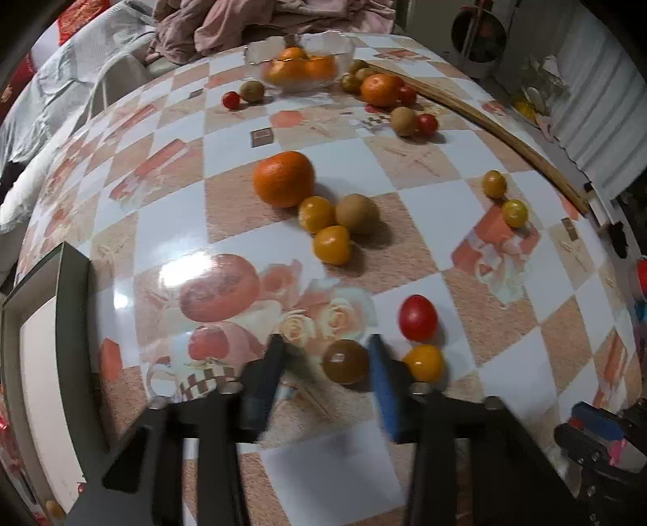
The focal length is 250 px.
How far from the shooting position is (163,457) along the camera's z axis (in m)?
0.045

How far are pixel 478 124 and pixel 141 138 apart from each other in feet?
1.281

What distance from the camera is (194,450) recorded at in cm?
10.4

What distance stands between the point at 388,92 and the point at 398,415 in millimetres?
247

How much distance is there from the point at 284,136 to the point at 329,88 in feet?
0.332

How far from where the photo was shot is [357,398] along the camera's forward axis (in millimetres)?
117

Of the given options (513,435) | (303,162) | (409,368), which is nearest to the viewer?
(513,435)

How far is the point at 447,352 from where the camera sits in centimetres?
12.4

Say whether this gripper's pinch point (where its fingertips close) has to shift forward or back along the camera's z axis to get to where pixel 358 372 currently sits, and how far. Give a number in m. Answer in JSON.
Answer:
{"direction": "back", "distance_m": 0.022}

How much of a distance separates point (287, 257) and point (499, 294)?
0.140 metres

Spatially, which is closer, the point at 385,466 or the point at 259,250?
the point at 385,466

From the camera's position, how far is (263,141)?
18.3cm

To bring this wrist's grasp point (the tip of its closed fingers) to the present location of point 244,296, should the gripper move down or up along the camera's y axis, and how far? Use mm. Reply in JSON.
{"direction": "up", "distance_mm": 23}

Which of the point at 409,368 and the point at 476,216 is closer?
the point at 409,368

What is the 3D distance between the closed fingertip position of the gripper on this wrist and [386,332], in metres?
0.033

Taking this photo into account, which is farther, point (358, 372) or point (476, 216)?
point (476, 216)

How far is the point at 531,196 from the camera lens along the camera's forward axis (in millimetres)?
167

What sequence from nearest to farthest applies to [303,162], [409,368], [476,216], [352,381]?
[409,368], [352,381], [303,162], [476,216]

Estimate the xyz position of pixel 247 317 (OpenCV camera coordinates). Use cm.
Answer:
(-4.4, 2.3, 13.3)

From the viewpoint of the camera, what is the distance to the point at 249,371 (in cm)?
8.9

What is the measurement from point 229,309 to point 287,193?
74 millimetres

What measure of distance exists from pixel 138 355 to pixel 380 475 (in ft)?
0.533

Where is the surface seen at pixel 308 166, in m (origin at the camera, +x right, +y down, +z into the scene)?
(-0.010, -0.064, 0.136)

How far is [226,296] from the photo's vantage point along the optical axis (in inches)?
5.39

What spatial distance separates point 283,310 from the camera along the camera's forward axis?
13.4cm

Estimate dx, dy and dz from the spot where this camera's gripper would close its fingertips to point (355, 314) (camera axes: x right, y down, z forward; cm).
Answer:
(1.6, -1.4, 0.3)

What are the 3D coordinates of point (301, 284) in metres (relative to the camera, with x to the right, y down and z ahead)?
(-0.014, 0.005, 0.139)
